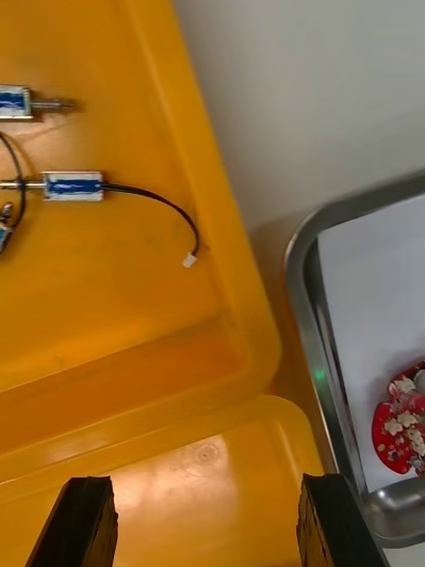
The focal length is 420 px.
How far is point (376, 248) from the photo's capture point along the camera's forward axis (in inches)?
10.21

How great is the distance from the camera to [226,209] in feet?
0.589

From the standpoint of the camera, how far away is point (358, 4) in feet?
0.734

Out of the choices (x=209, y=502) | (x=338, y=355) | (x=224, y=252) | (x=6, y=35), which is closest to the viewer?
(x=224, y=252)

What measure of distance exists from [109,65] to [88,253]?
101mm

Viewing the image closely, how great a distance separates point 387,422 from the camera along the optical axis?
0.922ft

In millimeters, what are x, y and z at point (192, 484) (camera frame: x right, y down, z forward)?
(-15, 146, 299)

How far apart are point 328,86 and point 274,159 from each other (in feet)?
0.159

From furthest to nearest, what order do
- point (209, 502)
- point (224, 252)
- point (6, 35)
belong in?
point (209, 502) > point (6, 35) > point (224, 252)

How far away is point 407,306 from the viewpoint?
10.75 inches

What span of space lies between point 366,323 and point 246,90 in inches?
6.36

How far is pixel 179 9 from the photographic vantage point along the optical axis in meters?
0.217

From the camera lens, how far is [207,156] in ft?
0.568

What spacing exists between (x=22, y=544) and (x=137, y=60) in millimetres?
334

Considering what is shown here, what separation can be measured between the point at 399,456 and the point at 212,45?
290 millimetres

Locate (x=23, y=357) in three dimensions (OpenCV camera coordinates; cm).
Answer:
(-11.7, 4.6, 25.8)

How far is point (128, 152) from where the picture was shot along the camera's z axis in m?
0.231

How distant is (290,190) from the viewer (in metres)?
0.247

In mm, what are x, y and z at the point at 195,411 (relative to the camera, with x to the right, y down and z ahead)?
(-8, 64, 206)

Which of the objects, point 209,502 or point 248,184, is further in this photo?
point 209,502

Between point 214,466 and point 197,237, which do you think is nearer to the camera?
point 197,237

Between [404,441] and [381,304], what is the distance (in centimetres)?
10.1
